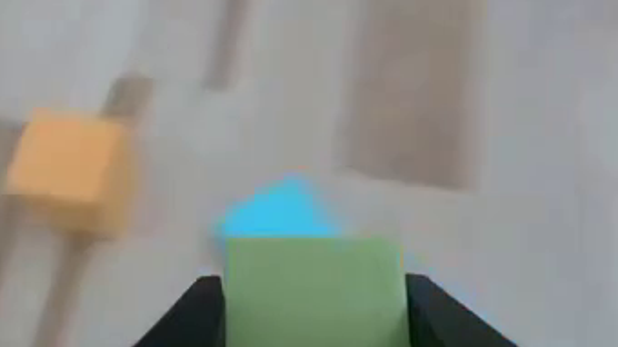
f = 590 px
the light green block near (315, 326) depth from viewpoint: 4 inches.
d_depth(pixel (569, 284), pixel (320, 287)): 4 inches.
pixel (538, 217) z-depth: 8 inches.
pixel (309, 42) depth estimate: 9 inches.
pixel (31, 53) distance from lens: 9 inches.
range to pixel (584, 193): 9 inches.
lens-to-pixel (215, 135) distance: 9 inches.
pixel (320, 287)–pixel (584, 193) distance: 6 inches.
